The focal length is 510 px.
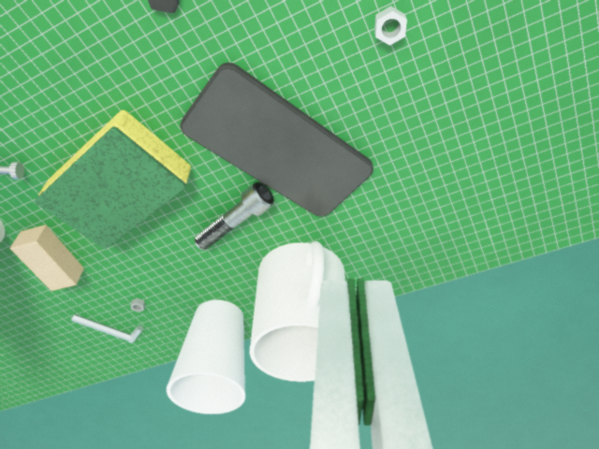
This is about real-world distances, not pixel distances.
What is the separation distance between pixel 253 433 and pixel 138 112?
243.7 cm

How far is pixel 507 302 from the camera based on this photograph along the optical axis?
72.79 inches

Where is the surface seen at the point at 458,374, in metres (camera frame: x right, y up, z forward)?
(0.674, -0.639, 2.163)

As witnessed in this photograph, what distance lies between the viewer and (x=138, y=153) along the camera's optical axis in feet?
1.247

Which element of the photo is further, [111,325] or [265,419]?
[265,419]

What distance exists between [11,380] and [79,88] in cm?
45.1

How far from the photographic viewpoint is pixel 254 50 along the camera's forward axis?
1.172 feet

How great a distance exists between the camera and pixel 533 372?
2142 millimetres

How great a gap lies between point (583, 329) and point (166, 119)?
6.601ft

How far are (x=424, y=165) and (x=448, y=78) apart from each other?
0.076 metres

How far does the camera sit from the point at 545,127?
393 mm

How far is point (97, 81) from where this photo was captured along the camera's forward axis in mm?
375

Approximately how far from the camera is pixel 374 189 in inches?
17.14

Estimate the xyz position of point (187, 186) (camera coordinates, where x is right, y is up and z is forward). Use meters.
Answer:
(-0.096, 0.033, 0.437)

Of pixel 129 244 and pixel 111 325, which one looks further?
pixel 111 325

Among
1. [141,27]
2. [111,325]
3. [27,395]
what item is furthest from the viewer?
[27,395]

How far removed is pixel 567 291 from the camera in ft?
5.913
